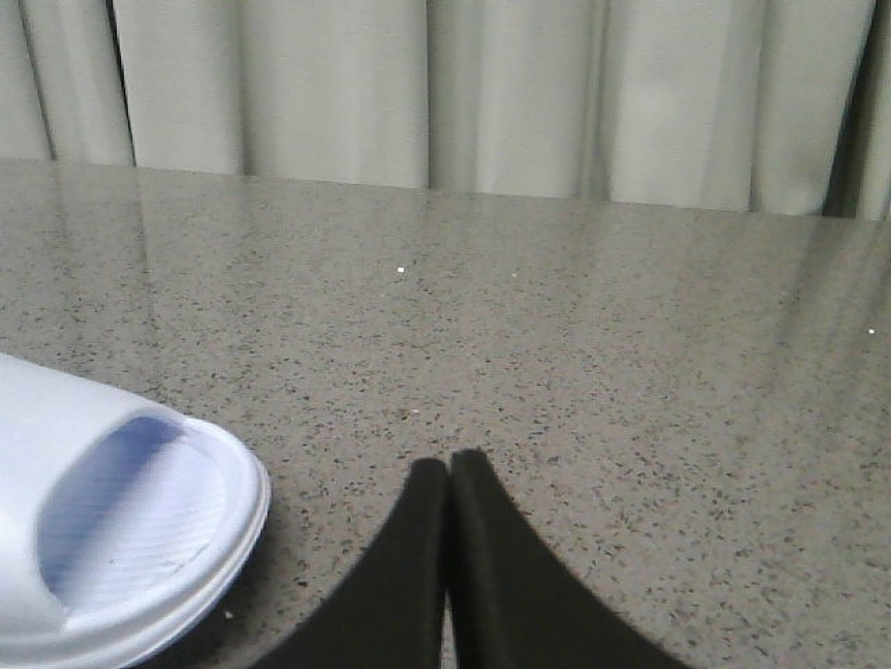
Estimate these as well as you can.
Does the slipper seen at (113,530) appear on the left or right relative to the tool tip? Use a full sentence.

In this image, the slipper seen at (113,530) sits on the gripper's left.

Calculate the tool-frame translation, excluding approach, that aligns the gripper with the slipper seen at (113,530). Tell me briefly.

Shift 9.2 cm left and 4.9 cm down.

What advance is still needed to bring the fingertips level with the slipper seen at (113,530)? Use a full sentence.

Ignoring sideways offset, the slipper seen at (113,530) is ahead of the fingertips along the tool axis by 5.9 cm.

